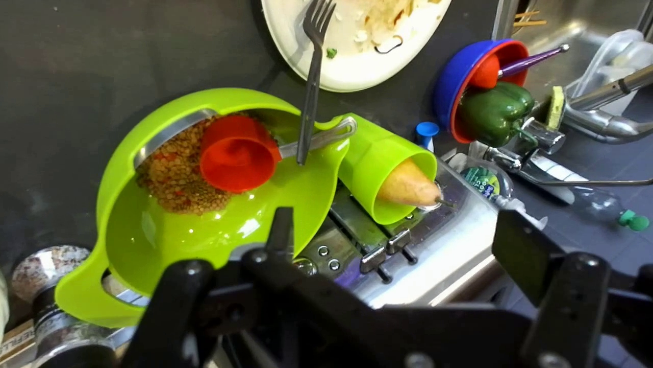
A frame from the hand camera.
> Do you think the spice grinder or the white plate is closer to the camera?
The spice grinder.
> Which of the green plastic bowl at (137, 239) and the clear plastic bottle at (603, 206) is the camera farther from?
The clear plastic bottle.
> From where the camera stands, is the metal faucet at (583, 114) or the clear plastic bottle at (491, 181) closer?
The clear plastic bottle.
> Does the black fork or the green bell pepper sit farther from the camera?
The green bell pepper.
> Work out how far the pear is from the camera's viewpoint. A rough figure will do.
About 347mm.
